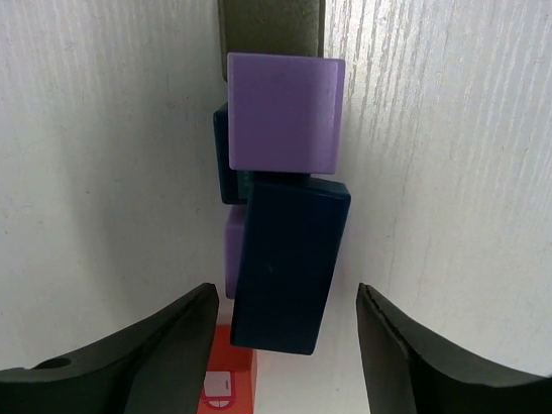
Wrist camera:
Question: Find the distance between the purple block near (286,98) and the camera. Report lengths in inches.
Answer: 4 in.

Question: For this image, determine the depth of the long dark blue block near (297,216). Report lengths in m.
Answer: 0.12 m.

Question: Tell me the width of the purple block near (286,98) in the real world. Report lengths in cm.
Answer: 3 cm.

